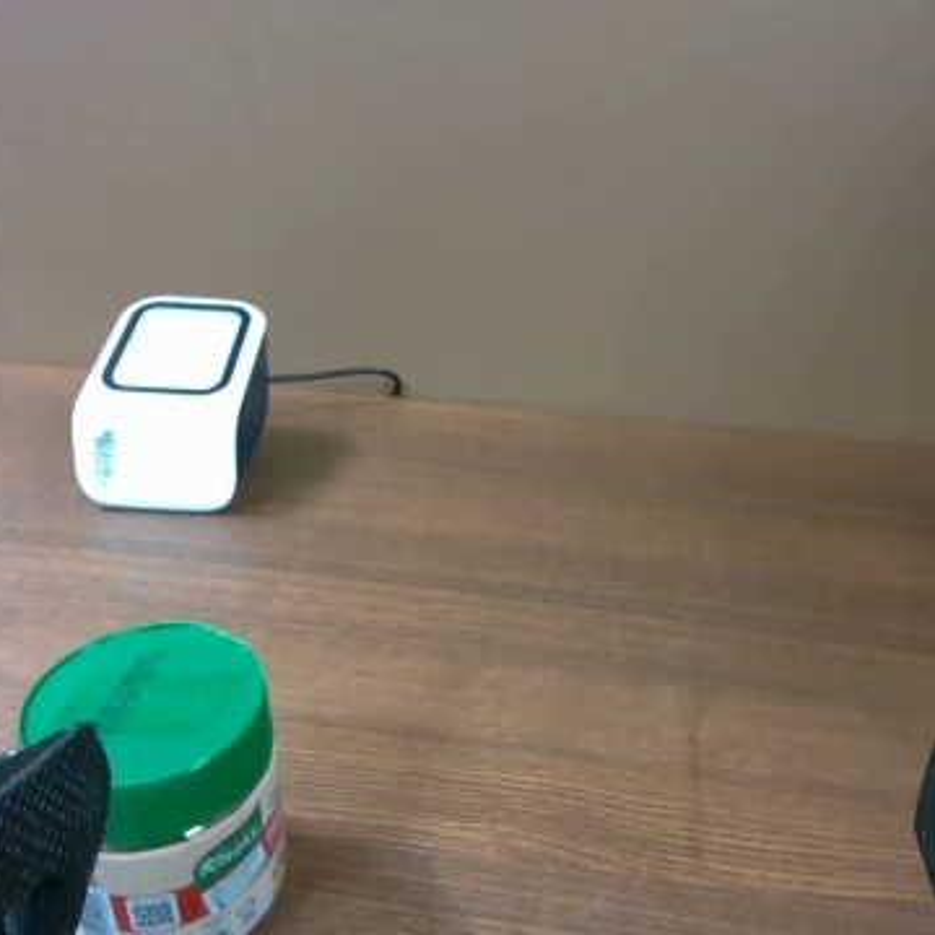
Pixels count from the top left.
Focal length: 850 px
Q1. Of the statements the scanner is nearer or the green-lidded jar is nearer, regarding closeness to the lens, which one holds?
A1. the green-lidded jar is nearer

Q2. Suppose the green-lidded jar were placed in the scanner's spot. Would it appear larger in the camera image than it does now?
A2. no

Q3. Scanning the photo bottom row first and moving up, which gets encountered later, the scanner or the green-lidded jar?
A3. the scanner

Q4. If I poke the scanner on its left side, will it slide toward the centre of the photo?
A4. yes

